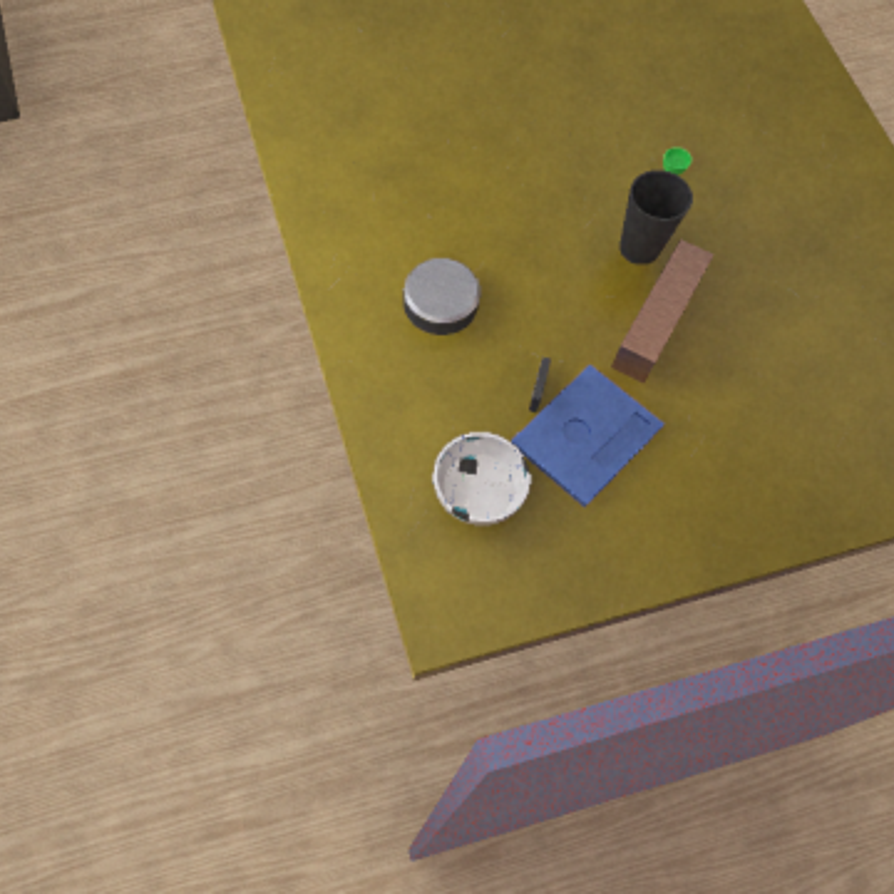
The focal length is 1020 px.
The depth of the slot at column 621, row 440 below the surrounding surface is 0.6 cm.
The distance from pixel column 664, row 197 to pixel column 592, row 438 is 29.4 cm.
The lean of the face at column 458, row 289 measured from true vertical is 90 deg.
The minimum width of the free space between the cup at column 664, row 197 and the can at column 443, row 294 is 17.8 cm.
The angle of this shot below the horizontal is 65 deg.
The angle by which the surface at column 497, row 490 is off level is 1 deg.
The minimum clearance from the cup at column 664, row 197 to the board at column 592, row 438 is 15.1 cm.
